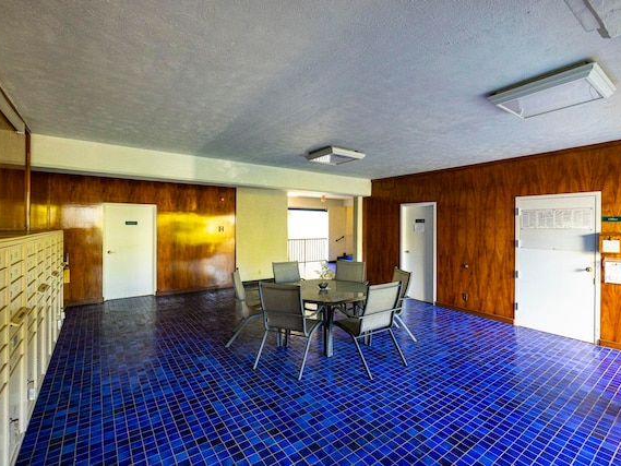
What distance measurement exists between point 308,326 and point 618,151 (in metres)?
4.16

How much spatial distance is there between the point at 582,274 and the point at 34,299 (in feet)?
18.6

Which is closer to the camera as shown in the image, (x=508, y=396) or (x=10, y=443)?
(x=10, y=443)

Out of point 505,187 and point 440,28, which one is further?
point 505,187

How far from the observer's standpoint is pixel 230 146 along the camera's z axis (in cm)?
424

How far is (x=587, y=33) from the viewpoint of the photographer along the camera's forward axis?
1.66 metres

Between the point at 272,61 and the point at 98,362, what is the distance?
3350 mm

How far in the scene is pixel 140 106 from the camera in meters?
2.88

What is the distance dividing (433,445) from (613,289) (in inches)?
133

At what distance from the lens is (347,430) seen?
224cm

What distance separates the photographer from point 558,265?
424cm

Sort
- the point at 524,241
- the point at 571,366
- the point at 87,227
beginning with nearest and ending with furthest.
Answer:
the point at 571,366 < the point at 524,241 < the point at 87,227

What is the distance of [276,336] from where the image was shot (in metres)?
4.13

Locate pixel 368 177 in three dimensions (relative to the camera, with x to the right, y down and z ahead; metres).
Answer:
(1.24, -1.19, 6.80)

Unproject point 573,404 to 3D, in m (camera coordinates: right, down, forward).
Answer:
(2.15, 1.40, 2.55)

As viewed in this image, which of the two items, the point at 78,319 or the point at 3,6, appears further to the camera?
the point at 78,319

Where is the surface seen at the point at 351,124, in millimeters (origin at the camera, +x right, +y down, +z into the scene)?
(428, -1108, 3277)

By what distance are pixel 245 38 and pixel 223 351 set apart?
10.2 feet

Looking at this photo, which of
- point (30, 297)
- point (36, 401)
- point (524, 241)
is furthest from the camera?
point (524, 241)

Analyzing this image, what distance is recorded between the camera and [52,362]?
3.34 metres

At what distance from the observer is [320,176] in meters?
6.25

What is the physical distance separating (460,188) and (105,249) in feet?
21.1

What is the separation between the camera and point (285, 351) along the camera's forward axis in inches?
144
